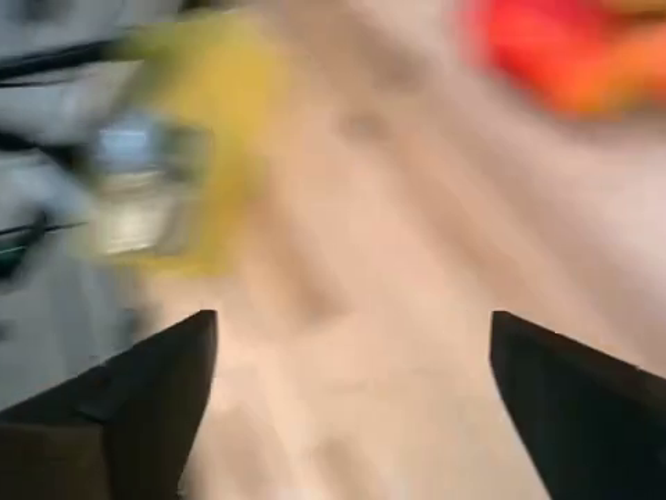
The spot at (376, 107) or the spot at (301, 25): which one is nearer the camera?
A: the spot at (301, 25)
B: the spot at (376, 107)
B: the spot at (376, 107)
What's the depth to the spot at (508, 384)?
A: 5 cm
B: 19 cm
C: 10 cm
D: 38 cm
C: 10 cm
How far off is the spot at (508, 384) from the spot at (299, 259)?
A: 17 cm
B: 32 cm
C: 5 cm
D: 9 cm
B: 32 cm
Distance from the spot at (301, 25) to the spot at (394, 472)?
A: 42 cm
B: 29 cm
A: 42 cm
